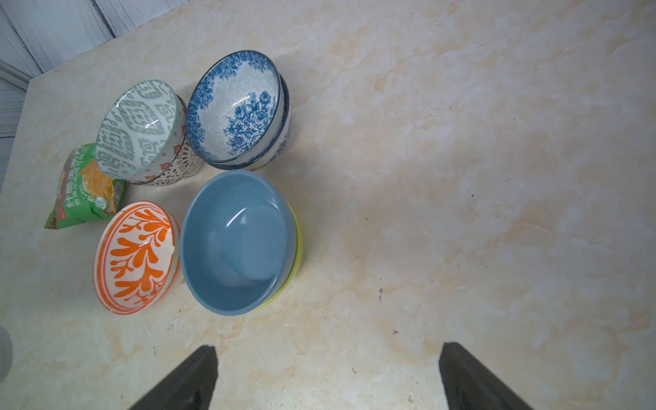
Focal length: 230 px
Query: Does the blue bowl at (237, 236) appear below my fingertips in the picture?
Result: No.
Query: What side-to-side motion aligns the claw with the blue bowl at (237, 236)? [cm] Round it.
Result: About 9 centimetres to the left, I think.
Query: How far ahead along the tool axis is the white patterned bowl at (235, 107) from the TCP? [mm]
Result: 247 millimetres from the fingertips.
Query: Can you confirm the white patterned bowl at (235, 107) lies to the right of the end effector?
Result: no
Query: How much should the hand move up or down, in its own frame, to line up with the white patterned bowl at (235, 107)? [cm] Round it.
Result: The gripper should go 7 centimetres up.
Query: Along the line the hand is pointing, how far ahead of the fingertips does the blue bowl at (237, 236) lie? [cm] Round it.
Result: 14 centimetres from the fingertips.
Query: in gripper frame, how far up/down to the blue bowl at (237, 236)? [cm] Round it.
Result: Go 4 centimetres down.
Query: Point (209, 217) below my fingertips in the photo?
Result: No.
